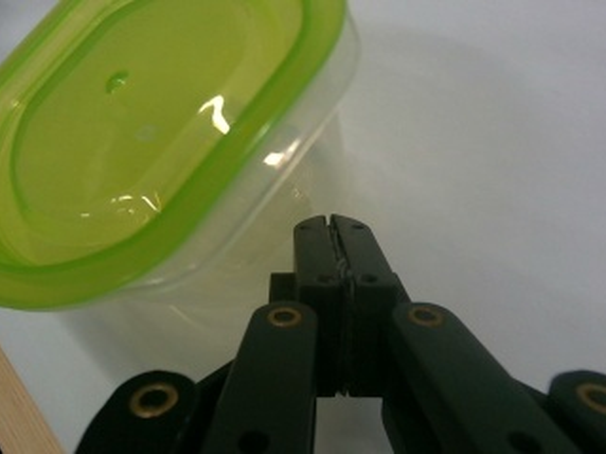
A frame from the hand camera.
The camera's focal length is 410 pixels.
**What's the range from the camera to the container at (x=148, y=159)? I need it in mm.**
164 millimeters

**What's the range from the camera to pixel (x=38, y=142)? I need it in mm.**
179 millimeters

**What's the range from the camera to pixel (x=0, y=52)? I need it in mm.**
222 millimeters

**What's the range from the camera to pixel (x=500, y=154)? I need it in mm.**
129 millimeters

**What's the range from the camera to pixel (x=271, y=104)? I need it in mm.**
138 millimeters

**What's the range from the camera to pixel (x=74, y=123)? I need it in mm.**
179 millimeters

